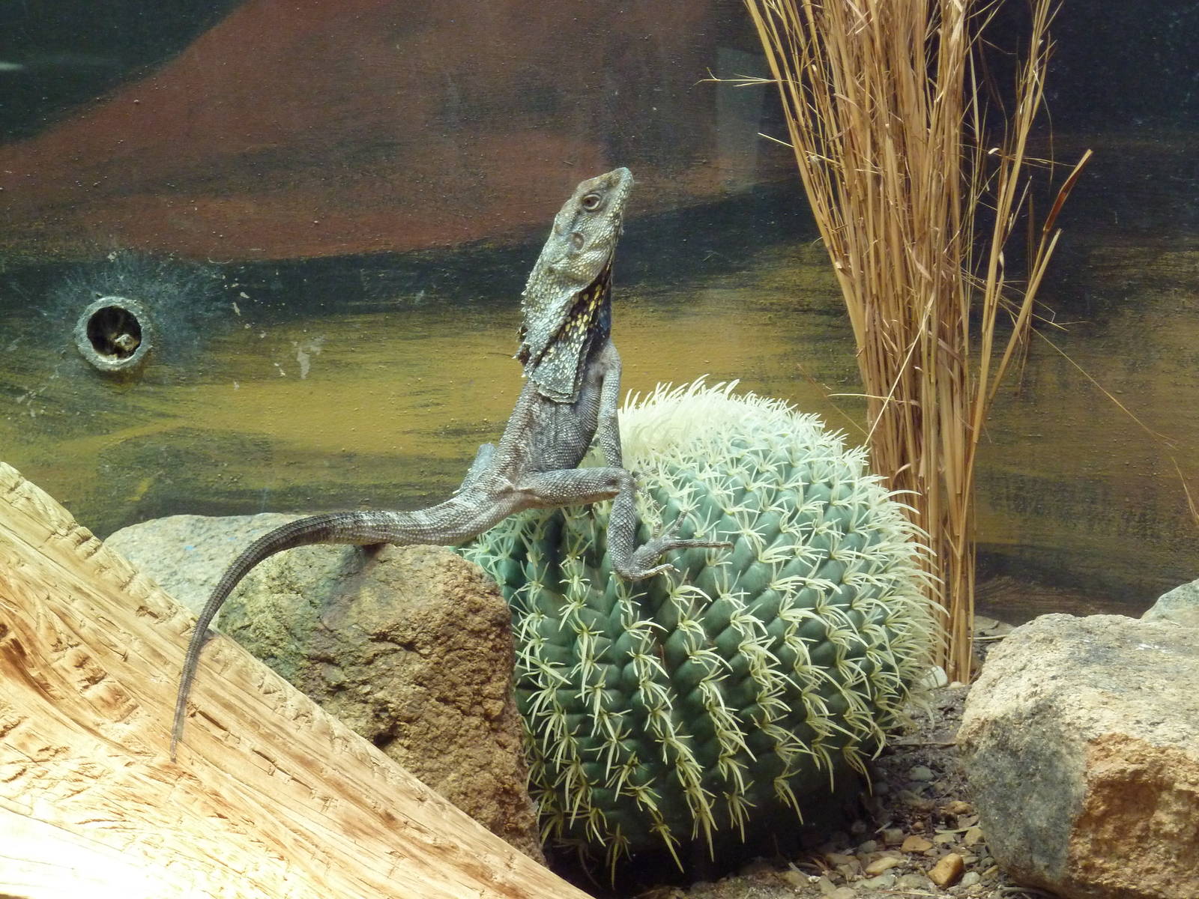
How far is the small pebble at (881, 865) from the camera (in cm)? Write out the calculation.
Edge pixels: (865, 874), (898, 857)
Real span ~ 2.0 cm
Span in pixels = sqrt((898 - 865)**2 + (874 - 857)**2) = 37 px
Focal length ~ 4110 px
Depth = focal length * real span / span in pixels = 4110 * 2.0 / 37 = 222.2 cm
